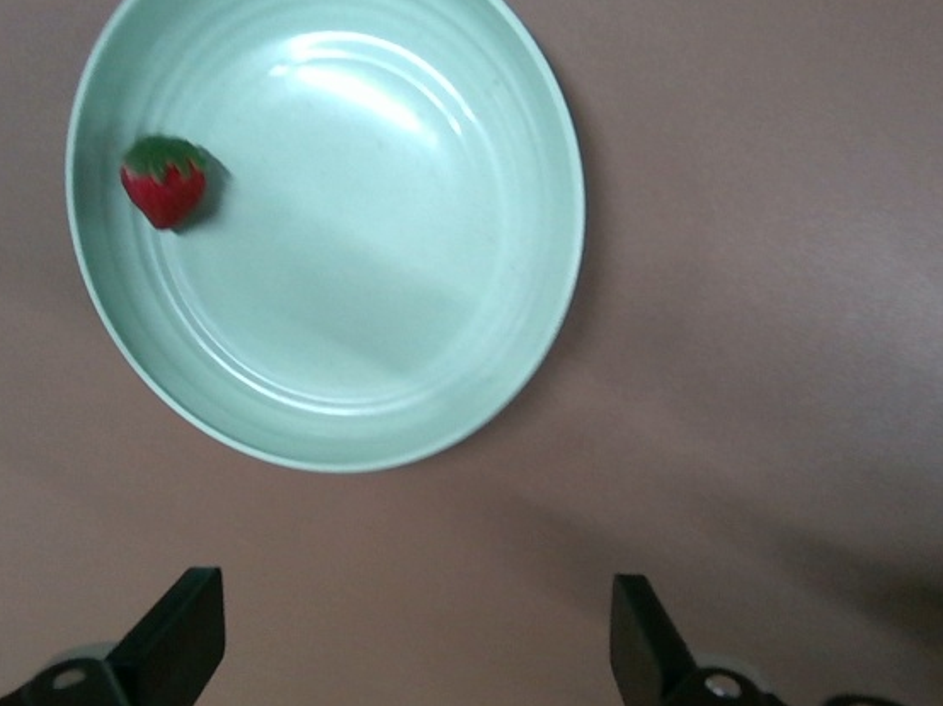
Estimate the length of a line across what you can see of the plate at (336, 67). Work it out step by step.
Actual span ≈ 19.7 cm
Edge pixels: (68, 209), (584, 209)
Span in the image = 584 - 68 = 516 px
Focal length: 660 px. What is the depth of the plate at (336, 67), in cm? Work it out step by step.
Depth = focal length * actual span / span in the image = 660 * 19.7 / 516 = 25.2 cm
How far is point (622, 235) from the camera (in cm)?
24.9
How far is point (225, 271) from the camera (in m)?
0.275
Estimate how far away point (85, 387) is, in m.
0.309
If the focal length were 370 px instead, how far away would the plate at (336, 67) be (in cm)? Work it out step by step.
Depth = focal length * actual span / span in the image = 370 * 19.7 / 516 = 14.1 cm
